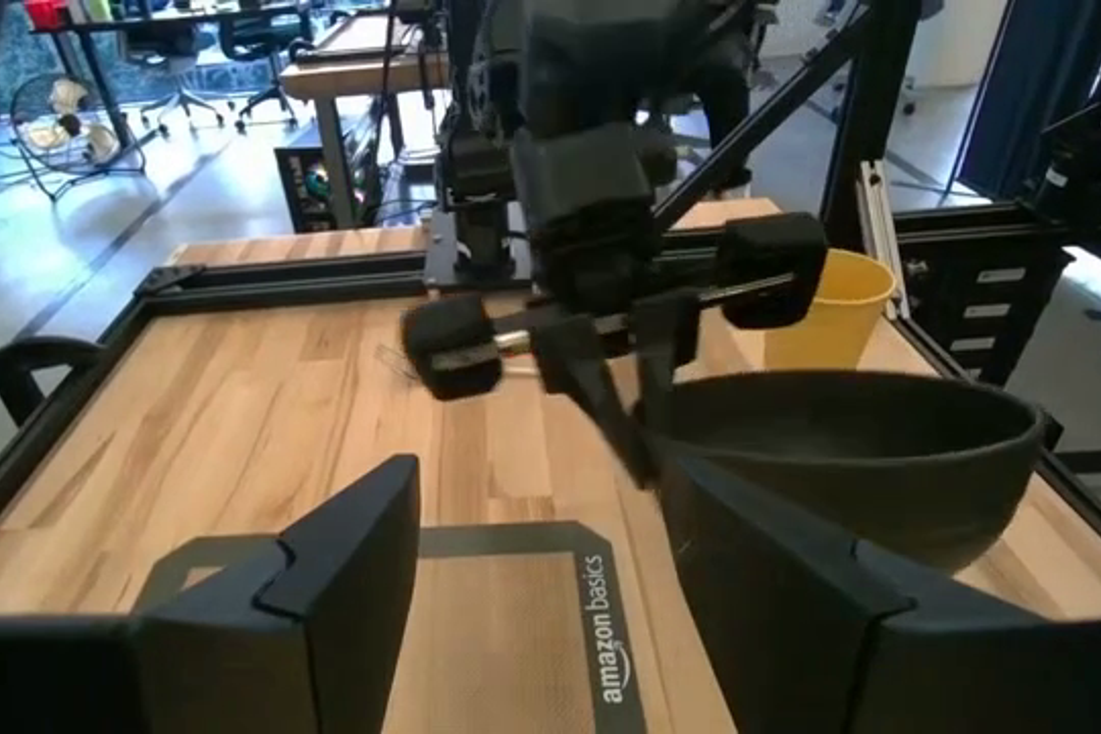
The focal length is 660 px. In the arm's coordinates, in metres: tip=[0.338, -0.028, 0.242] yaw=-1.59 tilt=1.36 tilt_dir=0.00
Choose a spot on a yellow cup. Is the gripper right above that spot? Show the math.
Yellow cup: at (822, 343)
Where the gripper would land: below the picture
Gap right in the picture ≈ 0.198 m
Gap up in the picture ≈ 0.307 m
Picture right, in the arm's axes = (cos(yaw), sin(yaw)) = (cos(-1.59), sin(-1.59)) = (-0.019, -1.000)
Picture up, in the arm's axes = (-sin(yaw), cos(yaw)) = (1.000, -0.019)
Move = gap right * picture right + gap up * picture up = 0.198 * (-0.019, -1.000) + 0.307 * (1.000, -0.019) = (0.303, -0.204) m
Target = tip + move = (0.338, -0.028) + (0.303, -0.204) = (0.641, -0.232) m
Distance to move = sqrt(0.303^2 + (-0.204)^2) = 0.365 m
Lined up (within 0.02 m)? 0.365 >= 0.02, so no
